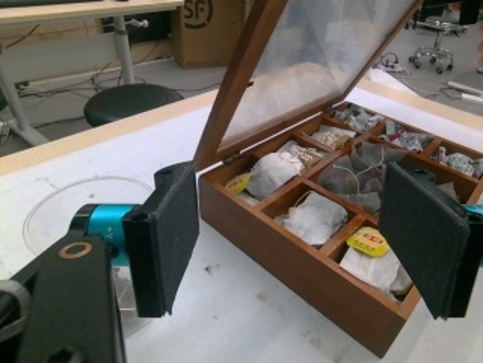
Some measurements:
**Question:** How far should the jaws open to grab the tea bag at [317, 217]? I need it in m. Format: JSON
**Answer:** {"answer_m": 0.036}

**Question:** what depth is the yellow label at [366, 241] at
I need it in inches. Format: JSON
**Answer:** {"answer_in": 9.5}

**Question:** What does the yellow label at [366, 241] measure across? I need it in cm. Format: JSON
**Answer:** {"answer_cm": 2.5}

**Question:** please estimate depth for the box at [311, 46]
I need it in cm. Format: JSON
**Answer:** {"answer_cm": 26.7}

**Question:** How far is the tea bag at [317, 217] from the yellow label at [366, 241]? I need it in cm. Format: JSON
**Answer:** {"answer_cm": 4.0}

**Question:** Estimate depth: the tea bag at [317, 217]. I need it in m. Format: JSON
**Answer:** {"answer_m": 0.259}

